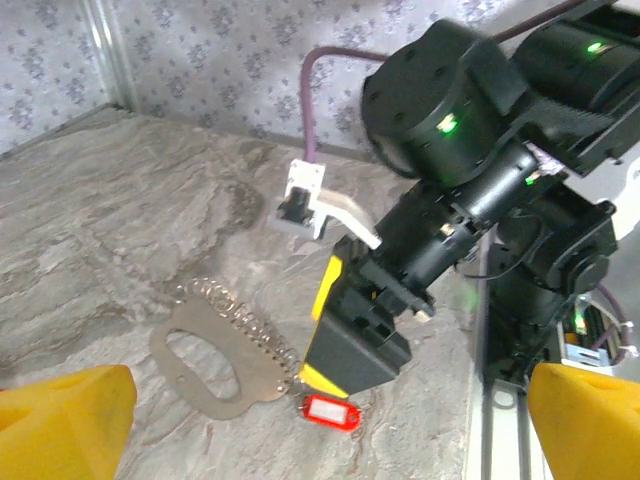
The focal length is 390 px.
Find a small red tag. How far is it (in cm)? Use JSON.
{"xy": [330, 412], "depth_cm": 32.5}
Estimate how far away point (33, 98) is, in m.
0.652
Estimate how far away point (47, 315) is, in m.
0.386
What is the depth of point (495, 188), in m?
0.230
